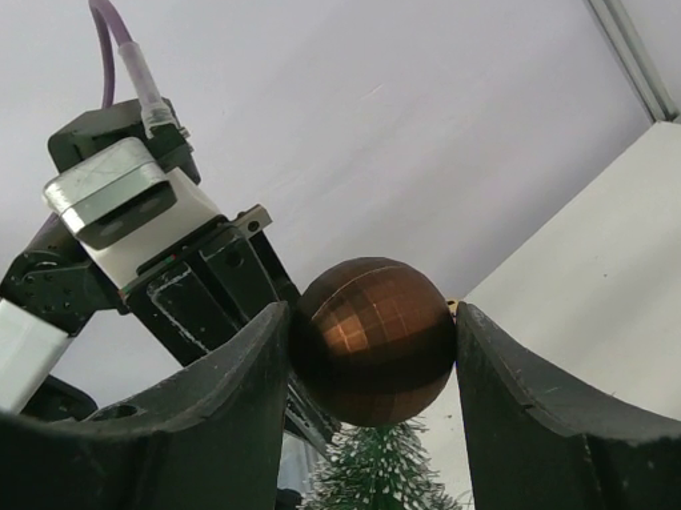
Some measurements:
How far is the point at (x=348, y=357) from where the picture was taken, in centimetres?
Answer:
Along the camera's viewing axis, the point at (x=348, y=357) is 13 cm out.
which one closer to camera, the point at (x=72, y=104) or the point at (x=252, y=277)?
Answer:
For the point at (x=72, y=104) versus the point at (x=252, y=277), closer to the camera is the point at (x=252, y=277).
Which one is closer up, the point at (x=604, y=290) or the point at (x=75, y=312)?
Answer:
Checking the point at (x=604, y=290) against the point at (x=75, y=312), the one with less depth is the point at (x=75, y=312).
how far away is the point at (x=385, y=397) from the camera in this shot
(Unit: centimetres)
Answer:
From the lens, the point at (x=385, y=397) is about 13 cm away.
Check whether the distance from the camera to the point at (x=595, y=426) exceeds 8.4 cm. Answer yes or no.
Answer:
No.
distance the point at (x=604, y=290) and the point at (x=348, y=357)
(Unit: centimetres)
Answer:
Straight-line distance, the point at (x=604, y=290) to the point at (x=348, y=357): 61 cm.
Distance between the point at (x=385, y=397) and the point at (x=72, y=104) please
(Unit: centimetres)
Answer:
The Euclidean distance from the point at (x=385, y=397) to the point at (x=72, y=104) measures 69 cm.
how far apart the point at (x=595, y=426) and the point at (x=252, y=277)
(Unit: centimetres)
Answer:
The vector from the point at (x=595, y=426) to the point at (x=252, y=277) has a length of 21 cm.
